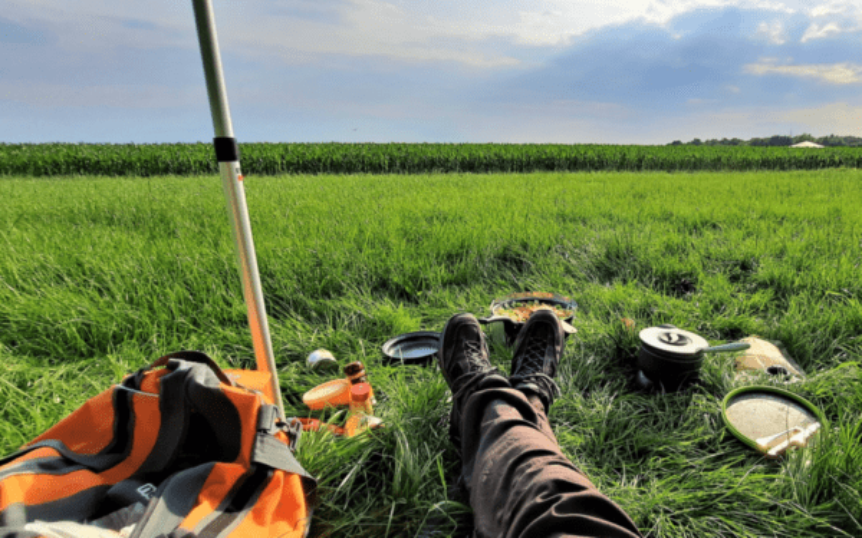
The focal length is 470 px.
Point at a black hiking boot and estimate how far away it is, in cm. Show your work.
Position in the image: (463, 363)
Opposite edges: (459, 449), (466, 314)
Apparent span = √((466 − 459)² + (449 − 314)²) = 135 px
True span ≈ 30.9 cm
Depth = focal length × true span / apparent span = 470 × 30.9 / 135 = 107.6 cm
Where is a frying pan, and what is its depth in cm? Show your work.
Position in the image: (522, 301)
Opposite edges: (479, 319), (576, 306)
Apparent span = √((576 − 479)² + (319 − 306)²) = 98 px
True span ≈ 28.8 cm
Depth = focal length × true span / apparent span = 470 × 28.8 / 98 = 138.1 cm
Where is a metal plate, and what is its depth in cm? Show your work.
Position in the image: (766, 413)
Opposite edges: (721, 413), (821, 413)
Apparent span = 821 − 721 = 100 px
True span ≈ 21.1 cm
Depth = focal length × true span / apparent span = 470 × 21.1 / 100 = 99.2 cm
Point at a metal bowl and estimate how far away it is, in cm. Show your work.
Position in the image: (413, 347)
Opposite edges: (384, 353), (438, 343)
Apparent span = √((438 − 384)² + (353 − 343)²) = 55 px
True span ≈ 15.3 cm
Depth = focal length × true span / apparent span = 470 × 15.3 / 55 = 130.7 cm
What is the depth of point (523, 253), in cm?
189.8
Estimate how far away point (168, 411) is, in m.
0.777
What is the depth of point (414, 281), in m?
1.668
